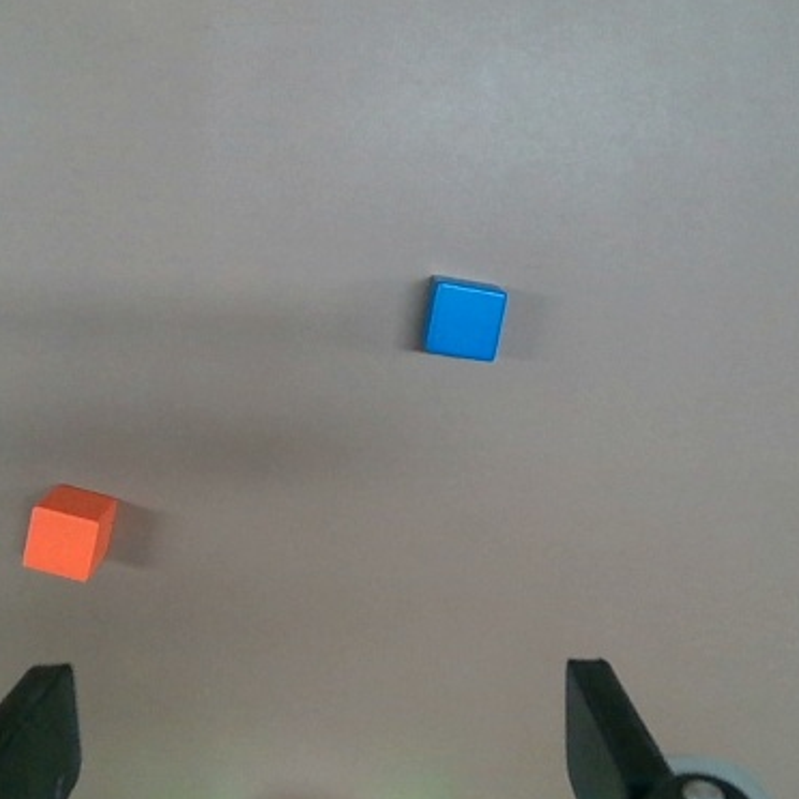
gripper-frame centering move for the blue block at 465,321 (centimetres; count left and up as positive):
(-7.6, 4.7)
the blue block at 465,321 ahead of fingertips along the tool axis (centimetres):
42.2
